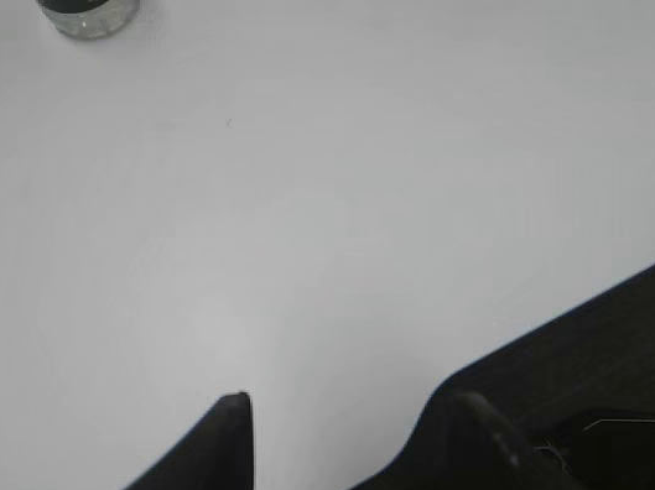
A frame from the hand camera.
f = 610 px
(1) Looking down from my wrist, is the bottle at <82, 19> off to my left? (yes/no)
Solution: Yes.
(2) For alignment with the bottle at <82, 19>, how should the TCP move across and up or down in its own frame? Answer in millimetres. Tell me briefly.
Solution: Go 159 mm to the left and 84 mm up.
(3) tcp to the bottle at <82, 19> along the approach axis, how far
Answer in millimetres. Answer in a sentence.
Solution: The approach-axis offset between the TCP and the bottle at <82, 19> is 305 mm.
